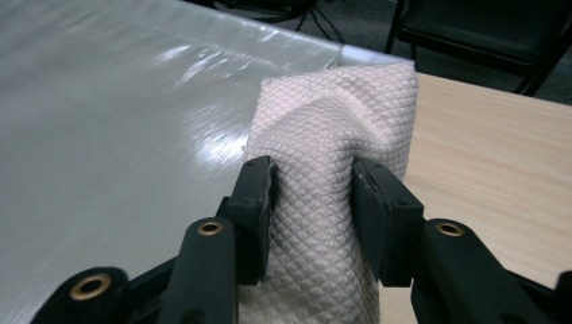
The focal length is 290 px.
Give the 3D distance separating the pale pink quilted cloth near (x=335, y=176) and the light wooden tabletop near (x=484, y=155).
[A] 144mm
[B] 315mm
[B] 315mm
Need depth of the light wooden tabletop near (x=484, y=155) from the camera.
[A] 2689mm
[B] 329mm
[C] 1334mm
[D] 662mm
[B] 329mm
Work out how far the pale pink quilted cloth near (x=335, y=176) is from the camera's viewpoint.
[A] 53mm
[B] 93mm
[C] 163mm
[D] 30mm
[B] 93mm
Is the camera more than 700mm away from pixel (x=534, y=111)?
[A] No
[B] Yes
[A] No
